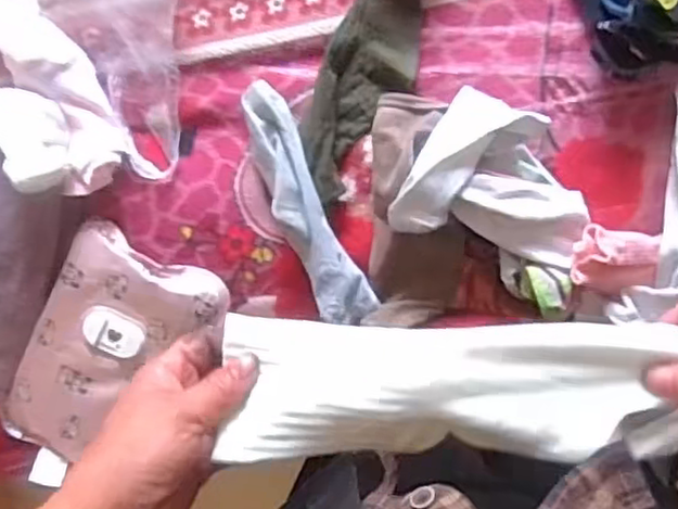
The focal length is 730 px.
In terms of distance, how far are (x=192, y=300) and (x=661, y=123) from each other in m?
0.451

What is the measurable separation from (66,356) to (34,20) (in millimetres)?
318

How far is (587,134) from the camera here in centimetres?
65.2

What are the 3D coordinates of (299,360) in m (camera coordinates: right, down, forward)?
(-0.020, 0.056, 0.385)

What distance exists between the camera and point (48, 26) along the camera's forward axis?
0.691 m

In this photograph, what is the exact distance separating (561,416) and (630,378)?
0.151 feet

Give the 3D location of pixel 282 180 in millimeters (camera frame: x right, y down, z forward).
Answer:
(-49, -65, 643)

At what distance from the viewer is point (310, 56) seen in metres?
0.681

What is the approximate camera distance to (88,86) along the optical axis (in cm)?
68.8

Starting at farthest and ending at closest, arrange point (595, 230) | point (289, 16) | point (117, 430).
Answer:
point (289, 16) → point (595, 230) → point (117, 430)

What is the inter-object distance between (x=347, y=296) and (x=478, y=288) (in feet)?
0.408

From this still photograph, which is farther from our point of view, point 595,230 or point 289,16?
point 289,16

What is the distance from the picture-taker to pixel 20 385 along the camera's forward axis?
72.8cm

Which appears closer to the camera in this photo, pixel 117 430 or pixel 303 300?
pixel 117 430

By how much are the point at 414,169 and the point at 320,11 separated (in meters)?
0.190

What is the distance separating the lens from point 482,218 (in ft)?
2.050

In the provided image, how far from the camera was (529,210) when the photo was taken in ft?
1.992

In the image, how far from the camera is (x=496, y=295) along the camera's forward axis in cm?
68.8

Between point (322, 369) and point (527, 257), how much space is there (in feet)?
1.003

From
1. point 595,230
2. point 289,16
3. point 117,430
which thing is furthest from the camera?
point 289,16

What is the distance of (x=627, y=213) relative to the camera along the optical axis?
2.111 ft

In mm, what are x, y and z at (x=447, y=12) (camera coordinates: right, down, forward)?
(99, -219, 656)

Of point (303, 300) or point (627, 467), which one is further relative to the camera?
point (303, 300)
